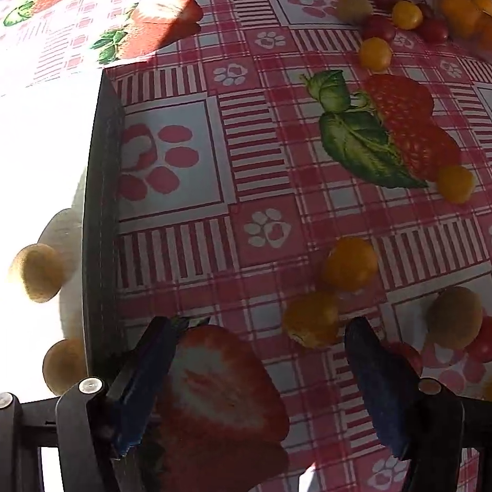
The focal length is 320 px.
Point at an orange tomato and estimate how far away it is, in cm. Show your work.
Position in the image: (349, 269)
Endpoints: (337, 289), (366, 240)
Size in the image = sqrt((366 - 337)^2 + (289 - 240)^2) = 57 px
Physical size: about 2.2 cm
Distance = focal length * physical size / size in the image = 320 * 2.2 / 57 = 12.4 cm
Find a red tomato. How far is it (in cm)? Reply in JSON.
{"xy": [489, 342], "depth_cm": 10.8}
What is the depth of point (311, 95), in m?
0.16
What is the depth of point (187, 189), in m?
0.14
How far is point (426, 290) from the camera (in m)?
0.13
